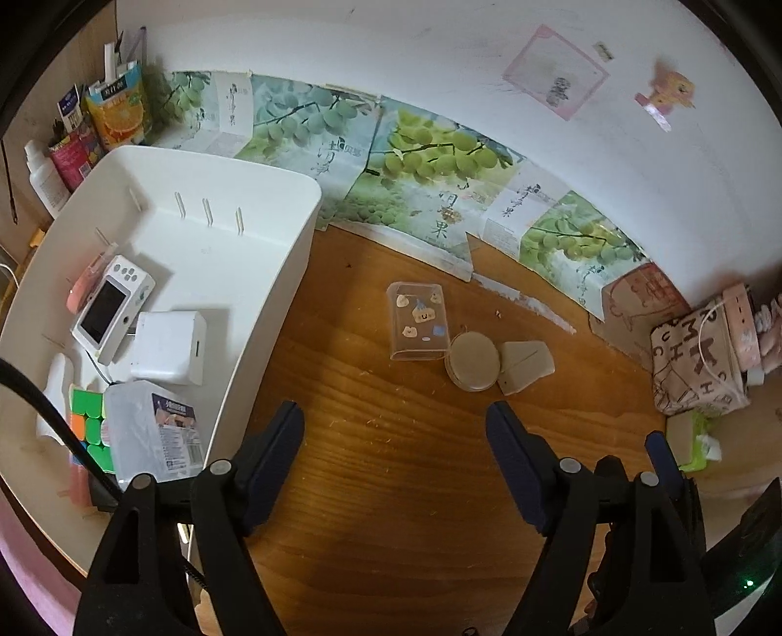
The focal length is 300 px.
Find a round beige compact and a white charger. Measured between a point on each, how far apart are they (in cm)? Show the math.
Round beige compact: pixel (473, 358), depth ≈ 25.4 cm
White charger: pixel (166, 352), depth ≈ 17.2 cm
Offset across the image ≈ 23.4 cm
Depth offset = 25.4 - 17.2 = 8.2 cm
Straight-line distance = sqrt(offset across the image^2 + depth offset^2) = sqrt(23.4^2 + 8.2^2) = 24.8 cm
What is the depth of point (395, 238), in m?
0.292
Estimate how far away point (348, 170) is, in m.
0.311
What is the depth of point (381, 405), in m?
0.234
